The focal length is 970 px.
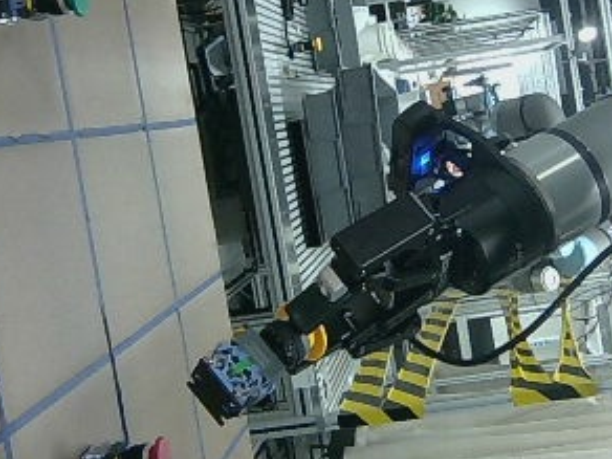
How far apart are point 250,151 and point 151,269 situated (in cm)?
89.9

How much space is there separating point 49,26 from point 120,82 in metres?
0.193

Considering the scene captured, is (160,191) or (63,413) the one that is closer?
(63,413)

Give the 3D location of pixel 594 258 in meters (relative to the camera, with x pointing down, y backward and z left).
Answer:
(0.023, -0.712, -0.215)

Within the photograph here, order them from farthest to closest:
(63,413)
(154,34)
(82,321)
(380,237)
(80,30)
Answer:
(154,34) > (80,30) > (82,321) > (63,413) > (380,237)

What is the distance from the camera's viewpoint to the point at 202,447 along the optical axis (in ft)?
4.421

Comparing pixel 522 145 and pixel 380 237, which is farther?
pixel 522 145

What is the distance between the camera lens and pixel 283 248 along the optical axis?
2.107 meters

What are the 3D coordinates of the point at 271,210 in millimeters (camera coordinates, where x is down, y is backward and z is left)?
(-41, -2101, 73)

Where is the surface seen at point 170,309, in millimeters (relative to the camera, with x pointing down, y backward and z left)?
(101, -1295, 172)

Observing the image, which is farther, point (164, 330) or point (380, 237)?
point (164, 330)

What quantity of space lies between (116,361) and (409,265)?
1.856 feet

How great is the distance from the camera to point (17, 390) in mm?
877

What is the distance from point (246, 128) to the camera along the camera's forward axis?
6.938 ft

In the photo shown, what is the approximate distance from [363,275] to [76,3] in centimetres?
48.1

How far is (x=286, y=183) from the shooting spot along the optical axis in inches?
85.44

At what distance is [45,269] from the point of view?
37.73 inches

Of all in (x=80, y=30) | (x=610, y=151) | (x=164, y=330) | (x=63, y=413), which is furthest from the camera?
(x=164, y=330)

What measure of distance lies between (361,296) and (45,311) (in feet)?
1.413

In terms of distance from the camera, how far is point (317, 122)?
89.98 inches

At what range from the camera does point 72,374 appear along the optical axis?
98.7cm

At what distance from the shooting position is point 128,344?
3.725ft

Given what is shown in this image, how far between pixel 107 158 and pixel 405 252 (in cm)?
62.0
